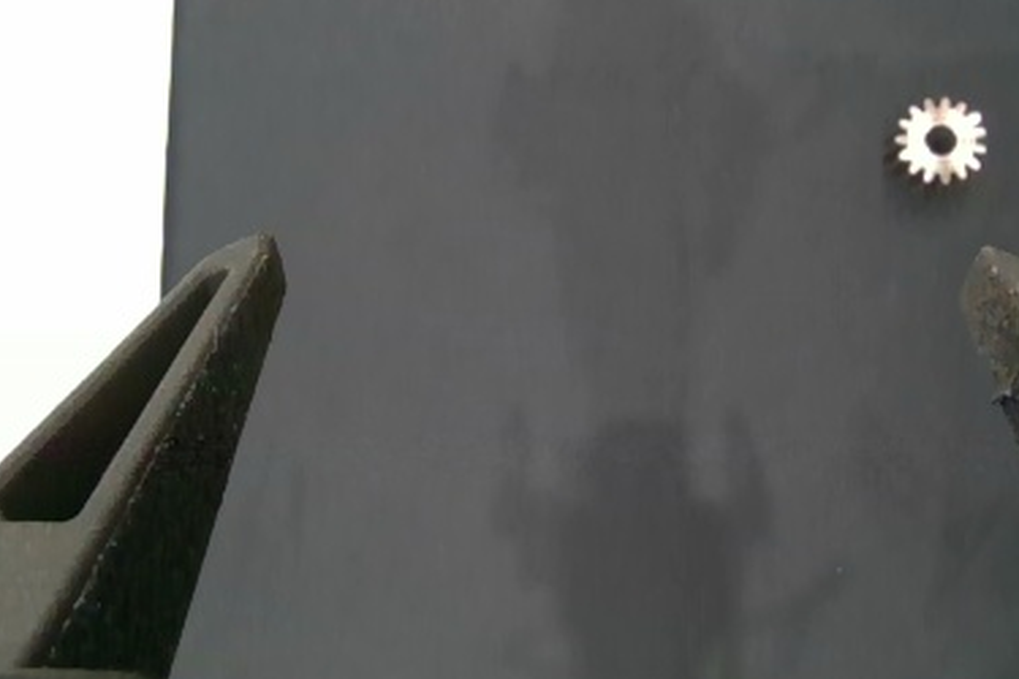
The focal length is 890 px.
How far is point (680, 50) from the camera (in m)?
0.457
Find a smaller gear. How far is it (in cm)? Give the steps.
Pixel: (941, 142)
Opposite edges: (895, 141), (982, 141)
Span in pixels = 982 - 895 = 87 px
True span: about 4.0 cm
Depth = focal length * true span / span in pixels = 890 * 4.0 / 87 = 40.9 cm
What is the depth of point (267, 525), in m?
0.452
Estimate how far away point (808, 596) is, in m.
0.423
